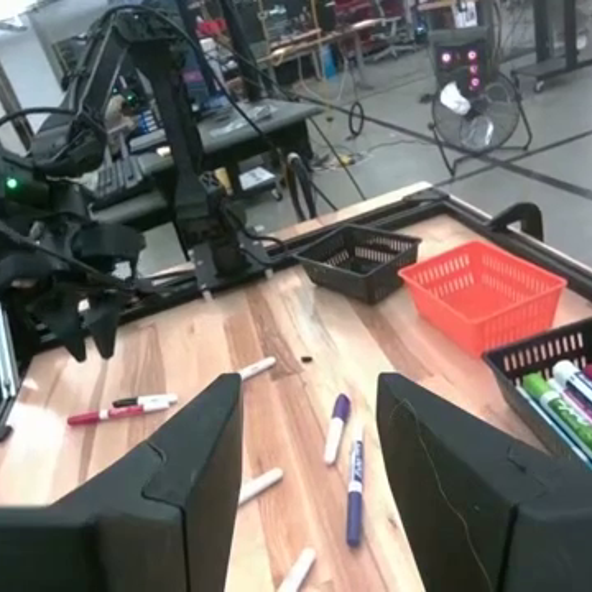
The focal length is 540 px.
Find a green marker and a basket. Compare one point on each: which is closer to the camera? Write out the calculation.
Green marker: at (576, 426), depth ≈ 40.9 cm
Basket: at (484, 295), depth ≈ 63.8 cm
Compare the depths: 40.9 < 63.8
Closer: green marker
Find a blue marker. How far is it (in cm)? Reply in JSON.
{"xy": [352, 535], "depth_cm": 40.7}
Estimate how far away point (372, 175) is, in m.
3.731
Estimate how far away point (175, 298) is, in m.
0.871
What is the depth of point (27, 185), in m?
0.555
